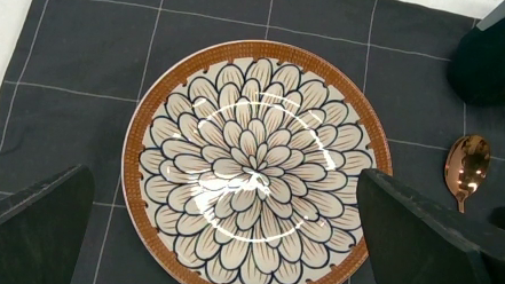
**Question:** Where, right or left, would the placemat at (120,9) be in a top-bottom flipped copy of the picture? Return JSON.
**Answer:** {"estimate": "left"}

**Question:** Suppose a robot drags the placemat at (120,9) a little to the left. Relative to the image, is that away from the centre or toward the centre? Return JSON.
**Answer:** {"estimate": "away from the centre"}

